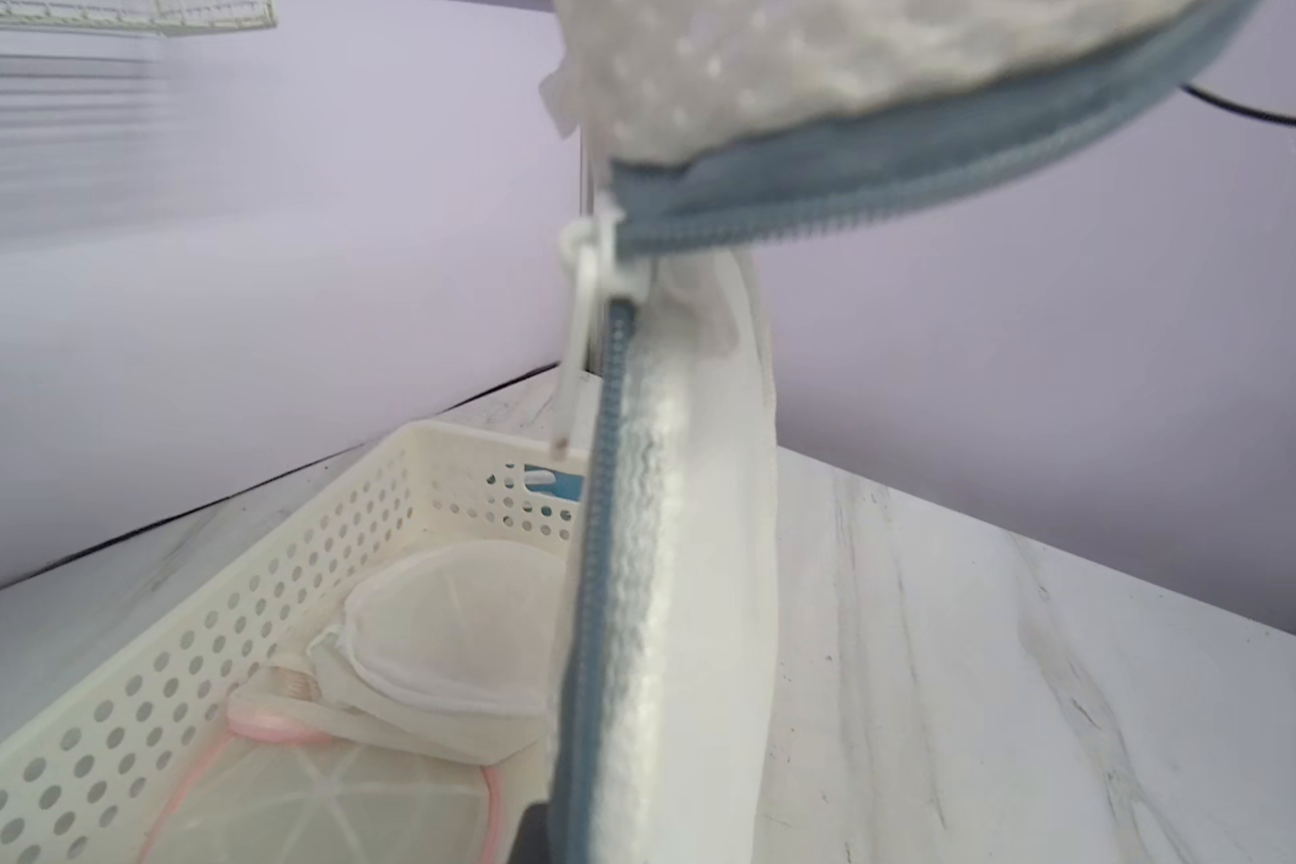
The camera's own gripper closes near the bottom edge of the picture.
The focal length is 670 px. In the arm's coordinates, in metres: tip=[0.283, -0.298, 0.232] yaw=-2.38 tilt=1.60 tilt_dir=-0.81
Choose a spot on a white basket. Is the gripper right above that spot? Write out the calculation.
White basket: at (27, 838)
Going straight down, the gripper lands at: (586, 842)
Gap right in the picture ≈ -0.217 m
Gap up in the picture ≈ 0.119 m
Picture right, in the arm's axes = (cos(yaw), sin(yaw)) = (cos(-2.38), sin(-2.38)) = (-0.724, -0.690)
Picture up, in the arm's axes = (-sin(yaw), cos(yaw)) = (0.690, -0.724)
Move = gap right × picture right + gap up × picture up = -0.217 × (-0.724, -0.690) + 0.119 × (0.690, -0.724) = (0.239, 0.064) m
Target = tip + move = (0.283, -0.298) + (0.239, 0.064) = (0.522, -0.234) m
Distance to move = √(0.239² + 0.064²) = 0.247 m
Lined up (within 0.02 m)? 0.247 ≥ 0.02, so no
